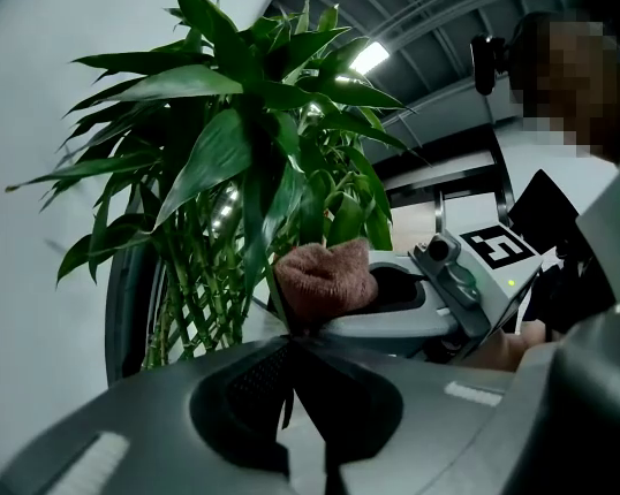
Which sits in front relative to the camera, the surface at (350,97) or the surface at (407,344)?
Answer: The surface at (407,344)
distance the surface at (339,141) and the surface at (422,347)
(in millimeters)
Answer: Around 445 mm
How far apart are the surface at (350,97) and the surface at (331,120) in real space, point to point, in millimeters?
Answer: Around 59 mm
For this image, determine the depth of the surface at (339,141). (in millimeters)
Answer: Around 397 mm
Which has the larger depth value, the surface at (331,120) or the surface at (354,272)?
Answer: The surface at (331,120)
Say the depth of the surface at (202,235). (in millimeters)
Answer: Around 249 mm
